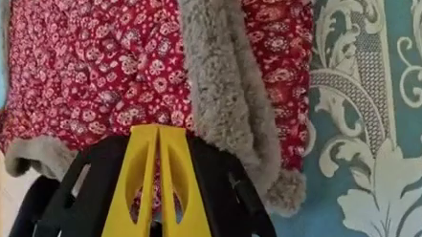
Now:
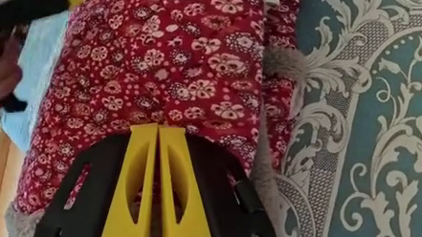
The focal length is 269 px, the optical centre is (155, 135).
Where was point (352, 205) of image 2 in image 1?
[410, 80]
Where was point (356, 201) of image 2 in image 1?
[412, 74]
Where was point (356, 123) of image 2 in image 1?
[387, 1]
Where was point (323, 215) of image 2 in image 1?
[384, 98]
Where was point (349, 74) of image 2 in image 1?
out of view
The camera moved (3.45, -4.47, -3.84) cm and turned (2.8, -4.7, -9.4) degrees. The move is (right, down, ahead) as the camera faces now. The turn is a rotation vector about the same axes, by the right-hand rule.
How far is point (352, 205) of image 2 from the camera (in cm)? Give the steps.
In image 1: (410, 80)
Lens distortion: too large to triangulate
Depth by eye ≈ 13.7 cm
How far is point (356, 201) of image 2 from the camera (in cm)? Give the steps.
In image 1: (412, 74)
Lens distortion: too large to triangulate
Depth by eye ≈ 13.6 cm
